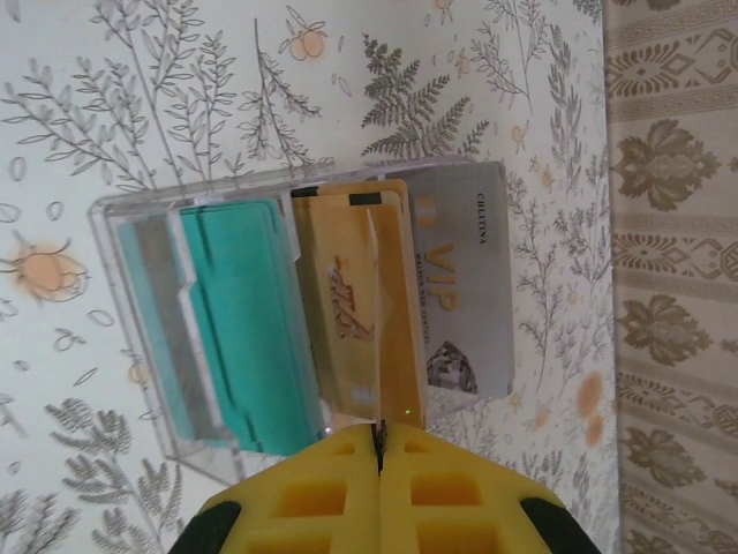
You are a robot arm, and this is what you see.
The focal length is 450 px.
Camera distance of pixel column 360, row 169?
21.3 centimeters

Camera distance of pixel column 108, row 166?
15.4 centimeters

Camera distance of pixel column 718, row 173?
31.2 centimeters

